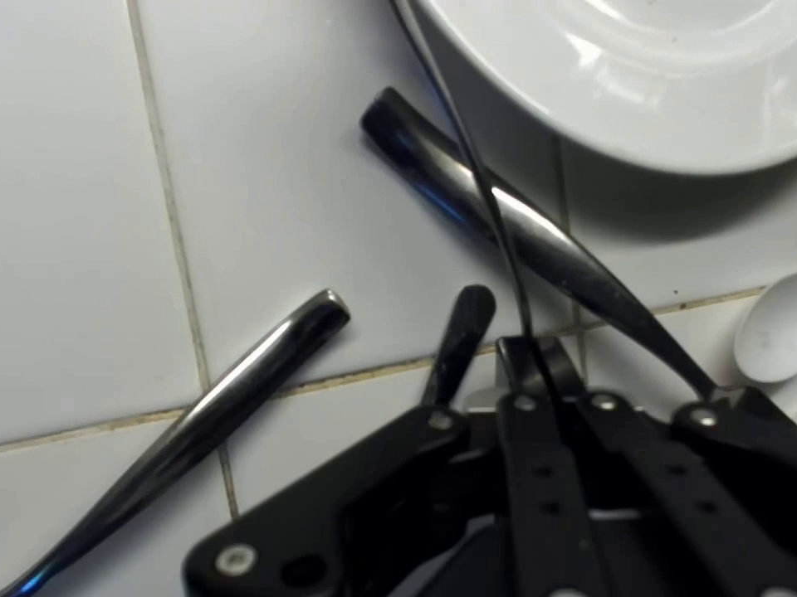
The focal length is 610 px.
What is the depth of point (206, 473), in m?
0.160
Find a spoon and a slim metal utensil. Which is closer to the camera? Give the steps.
Spoon: at (789, 324), depth ≈ 20.9 cm
Slim metal utensil: at (303, 332), depth ≈ 16.0 cm
Compare the depths: 16.0 < 20.9
Answer: slim metal utensil
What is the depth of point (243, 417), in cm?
15.7
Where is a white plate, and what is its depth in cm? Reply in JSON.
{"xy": [697, 85], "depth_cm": 17.9}
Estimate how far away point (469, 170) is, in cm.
16.9
